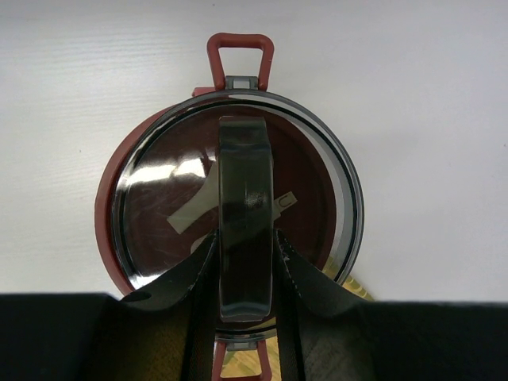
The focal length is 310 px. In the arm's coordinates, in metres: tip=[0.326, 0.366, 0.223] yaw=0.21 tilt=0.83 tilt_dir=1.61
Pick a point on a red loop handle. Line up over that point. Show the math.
Red loop handle: at (221, 40)
Where the gripper would land: (246, 235)
Error right in the image ≈ -0.009 m
Error up in the image ≈ 0.105 m
Image right, in the arm's axes = (cos(yaw), sin(yaw)) = (cos(0.21), sin(0.21)) = (0.978, 0.208)
Image up, in the arm's axes = (-sin(yaw), cos(yaw)) = (-0.208, 0.978)
Move = error right × image right + error up × image up = -0.009 × (0.978, 0.208) + 0.105 × (-0.208, 0.978) = (-0.031, 0.101) m
Goal = tip + move = (0.326, 0.366) + (-0.031, 0.101) = (0.295, 0.467) m
Length of the move = √((-0.031)² + 0.101²) = 0.106 m
Already lined up (within 0.02 m)? 0.106 ≥ 0.02, so no
